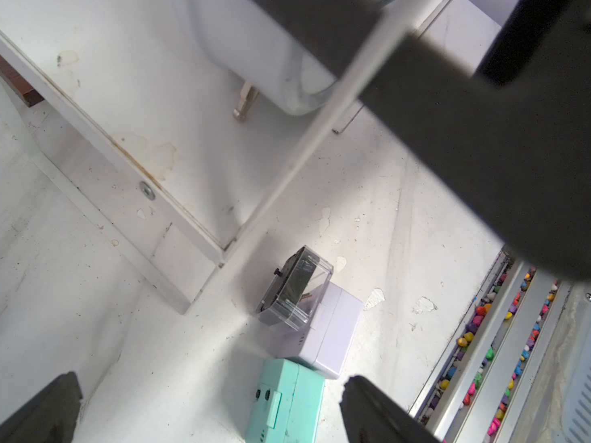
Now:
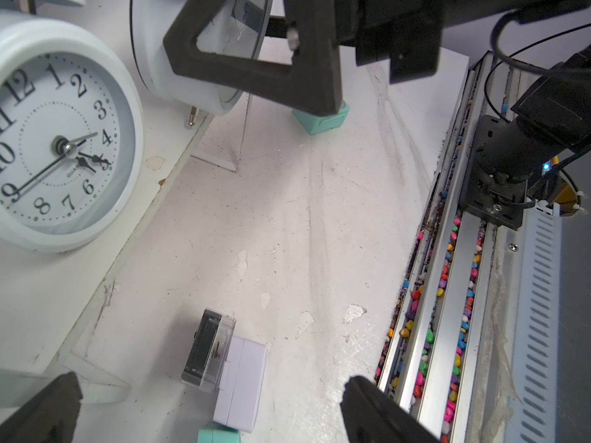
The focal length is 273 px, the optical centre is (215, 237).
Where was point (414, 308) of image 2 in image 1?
[477, 322]
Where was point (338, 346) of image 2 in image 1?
[403, 332]
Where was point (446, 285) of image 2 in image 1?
[515, 311]
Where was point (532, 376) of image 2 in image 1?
[579, 421]
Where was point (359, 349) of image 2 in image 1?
[423, 341]
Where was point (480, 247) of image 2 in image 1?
[556, 287]
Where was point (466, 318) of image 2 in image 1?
[528, 348]
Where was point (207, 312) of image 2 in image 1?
[305, 250]
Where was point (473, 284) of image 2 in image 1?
[541, 319]
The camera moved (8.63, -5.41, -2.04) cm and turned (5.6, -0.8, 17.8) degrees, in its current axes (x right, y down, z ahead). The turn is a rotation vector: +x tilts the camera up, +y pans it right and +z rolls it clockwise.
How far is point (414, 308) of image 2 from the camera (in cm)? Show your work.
Match in image 1: (477, 322)
Lens distortion: small
Without the rotation = (477, 322) rotated by (-5.6, 0.8, -17.8) degrees = (508, 264)
Disparity in x = 508 - 414 = 94 px
Pixels from centre = 508 - 215 = 293 px
Depth = (focal length * move right - pixels from centre * move ahead) / disparity = (273 * 8.63 - 293 * (-2.04)) / 94 = (2355.99 - (-597.72)) / 94 = 2953.71 / 94 = 31.4 cm
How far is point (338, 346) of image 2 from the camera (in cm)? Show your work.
Match in image 1: (403, 332)
Lens distortion: small, but non-square pixels can throw off triangulation
Depth by eye: about 28.4 cm
